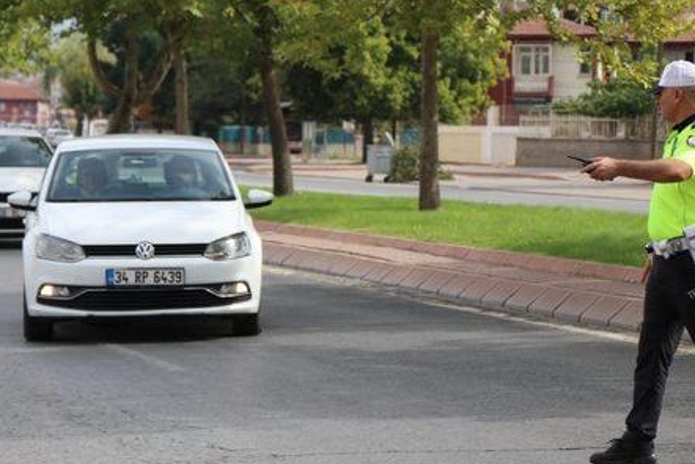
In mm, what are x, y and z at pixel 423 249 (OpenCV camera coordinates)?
(861, 195, 21293)

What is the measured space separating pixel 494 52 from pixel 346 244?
11070 mm

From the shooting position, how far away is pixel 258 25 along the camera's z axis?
32.0 metres

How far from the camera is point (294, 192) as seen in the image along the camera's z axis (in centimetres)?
3410

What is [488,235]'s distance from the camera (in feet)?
72.6

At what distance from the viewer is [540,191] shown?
45121 millimetres

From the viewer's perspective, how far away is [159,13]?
32717 millimetres

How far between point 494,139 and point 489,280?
5819 cm

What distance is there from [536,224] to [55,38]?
3130 cm

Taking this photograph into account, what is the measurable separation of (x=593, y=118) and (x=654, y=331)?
185 ft

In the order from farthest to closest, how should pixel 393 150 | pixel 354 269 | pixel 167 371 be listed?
1. pixel 393 150
2. pixel 354 269
3. pixel 167 371

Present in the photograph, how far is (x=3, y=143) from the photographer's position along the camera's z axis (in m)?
26.5

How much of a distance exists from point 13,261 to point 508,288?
753 centimetres

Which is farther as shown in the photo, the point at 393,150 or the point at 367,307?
the point at 393,150

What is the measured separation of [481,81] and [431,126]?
51364mm

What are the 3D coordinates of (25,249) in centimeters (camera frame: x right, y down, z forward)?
(-238, 13, 1396)

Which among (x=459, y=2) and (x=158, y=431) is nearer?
(x=158, y=431)

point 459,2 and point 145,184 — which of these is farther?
point 459,2

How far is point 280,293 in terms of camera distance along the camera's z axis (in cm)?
1792

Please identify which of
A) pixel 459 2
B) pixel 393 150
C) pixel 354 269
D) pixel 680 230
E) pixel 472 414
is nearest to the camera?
pixel 680 230

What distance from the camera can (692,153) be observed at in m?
8.28

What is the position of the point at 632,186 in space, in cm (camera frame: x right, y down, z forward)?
(725, -116, 4782)

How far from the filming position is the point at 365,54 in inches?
1206
